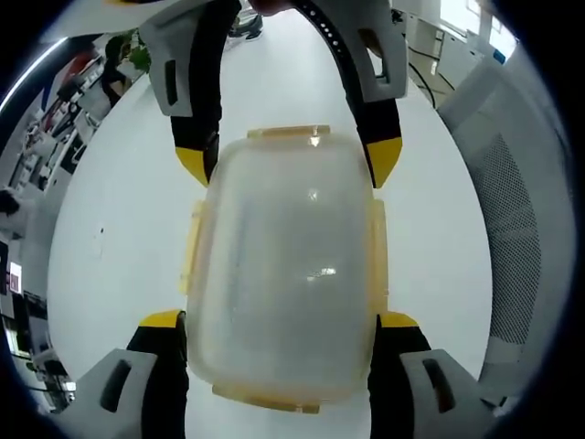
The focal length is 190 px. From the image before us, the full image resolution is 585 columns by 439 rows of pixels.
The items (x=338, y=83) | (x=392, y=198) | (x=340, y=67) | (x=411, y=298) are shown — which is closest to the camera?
(x=340, y=67)

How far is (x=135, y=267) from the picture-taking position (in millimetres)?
198

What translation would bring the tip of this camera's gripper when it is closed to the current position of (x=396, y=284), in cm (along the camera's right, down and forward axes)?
(10.0, 0.6, 2.3)

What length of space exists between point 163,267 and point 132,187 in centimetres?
17.6

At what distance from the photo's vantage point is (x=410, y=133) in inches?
7.88

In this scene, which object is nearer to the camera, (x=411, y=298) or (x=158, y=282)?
(x=411, y=298)

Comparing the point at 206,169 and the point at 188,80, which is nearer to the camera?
the point at 188,80

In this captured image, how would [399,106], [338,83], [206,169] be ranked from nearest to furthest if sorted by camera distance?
[206,169], [399,106], [338,83]

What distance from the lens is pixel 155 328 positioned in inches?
2.62

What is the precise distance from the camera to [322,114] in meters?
0.231

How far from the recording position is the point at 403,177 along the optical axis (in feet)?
0.593

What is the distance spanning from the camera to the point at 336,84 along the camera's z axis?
0.839 feet

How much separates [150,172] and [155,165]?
0.015 m

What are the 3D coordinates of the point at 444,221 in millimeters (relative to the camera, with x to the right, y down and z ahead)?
(168, 0, 156)

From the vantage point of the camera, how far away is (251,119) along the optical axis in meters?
0.249

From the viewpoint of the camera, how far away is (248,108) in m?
0.261

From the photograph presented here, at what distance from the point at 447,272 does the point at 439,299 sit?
29mm

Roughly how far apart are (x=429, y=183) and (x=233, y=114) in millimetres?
288

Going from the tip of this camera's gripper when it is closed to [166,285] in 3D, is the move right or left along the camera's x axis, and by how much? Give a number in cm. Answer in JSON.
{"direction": "left", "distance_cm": 13.4}

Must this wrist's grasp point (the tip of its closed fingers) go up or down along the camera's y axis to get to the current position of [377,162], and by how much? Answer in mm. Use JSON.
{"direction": "up", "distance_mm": 83}

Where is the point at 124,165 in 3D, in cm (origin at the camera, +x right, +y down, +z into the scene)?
(-34.2, -11.8, 28.9)

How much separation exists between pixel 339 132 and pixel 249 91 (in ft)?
0.622

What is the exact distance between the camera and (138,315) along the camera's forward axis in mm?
173

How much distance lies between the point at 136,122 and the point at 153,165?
28.3 cm

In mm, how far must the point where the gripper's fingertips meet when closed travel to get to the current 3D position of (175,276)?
135

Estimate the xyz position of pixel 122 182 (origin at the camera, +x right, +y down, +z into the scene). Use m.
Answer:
(-0.318, -0.077, 0.269)

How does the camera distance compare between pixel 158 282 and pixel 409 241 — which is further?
pixel 158 282
